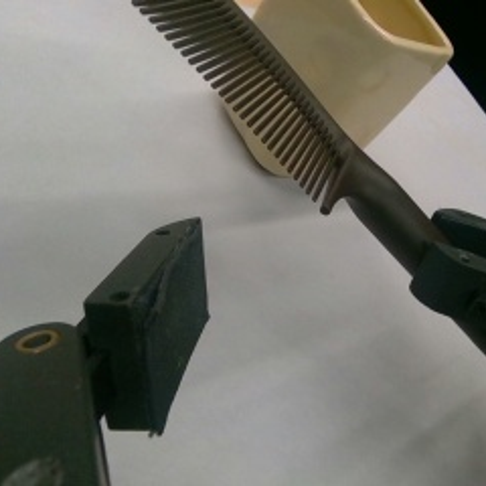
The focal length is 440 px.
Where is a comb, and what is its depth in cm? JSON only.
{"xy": [209, 29], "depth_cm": 14.0}
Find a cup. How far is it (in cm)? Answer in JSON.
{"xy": [365, 47], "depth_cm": 20.2}
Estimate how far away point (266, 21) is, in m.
0.238
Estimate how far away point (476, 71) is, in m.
1.214
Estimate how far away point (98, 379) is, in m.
0.068
